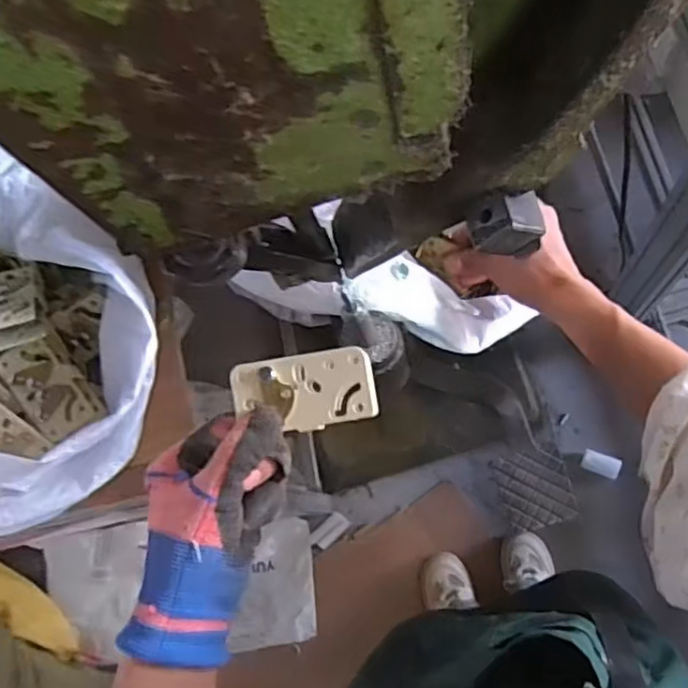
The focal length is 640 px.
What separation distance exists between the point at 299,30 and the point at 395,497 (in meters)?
1.29

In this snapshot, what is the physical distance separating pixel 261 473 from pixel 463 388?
97.6 centimetres

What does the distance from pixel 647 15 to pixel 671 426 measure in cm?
24.1

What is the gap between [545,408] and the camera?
4.330 feet

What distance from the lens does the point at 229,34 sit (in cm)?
13.3

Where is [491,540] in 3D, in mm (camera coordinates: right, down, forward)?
(315, 416, 1277)

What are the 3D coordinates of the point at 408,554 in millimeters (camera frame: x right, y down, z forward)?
(144, 455, 1329)

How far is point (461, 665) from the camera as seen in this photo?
460 mm

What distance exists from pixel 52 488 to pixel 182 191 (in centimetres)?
42.3

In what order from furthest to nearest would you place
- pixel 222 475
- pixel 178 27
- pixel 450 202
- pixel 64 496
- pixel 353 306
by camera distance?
pixel 64 496 → pixel 353 306 → pixel 222 475 → pixel 450 202 → pixel 178 27

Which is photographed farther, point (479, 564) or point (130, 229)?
point (479, 564)

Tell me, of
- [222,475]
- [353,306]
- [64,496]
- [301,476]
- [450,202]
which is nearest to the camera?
[450,202]

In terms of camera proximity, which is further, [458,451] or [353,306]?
[458,451]

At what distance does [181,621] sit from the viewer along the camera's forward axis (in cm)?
35.5

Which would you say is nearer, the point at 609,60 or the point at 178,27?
the point at 178,27

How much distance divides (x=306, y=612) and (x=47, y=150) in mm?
1309

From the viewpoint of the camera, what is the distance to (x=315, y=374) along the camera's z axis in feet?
1.23

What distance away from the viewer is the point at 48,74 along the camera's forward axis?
0.13 m

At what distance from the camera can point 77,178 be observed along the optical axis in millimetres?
161

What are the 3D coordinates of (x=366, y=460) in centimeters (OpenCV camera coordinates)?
(5.9, 25.4, 135.9)

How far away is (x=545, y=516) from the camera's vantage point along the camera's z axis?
1.16m

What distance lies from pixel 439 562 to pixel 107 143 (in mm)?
1252

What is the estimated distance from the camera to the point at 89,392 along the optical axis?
1.767ft
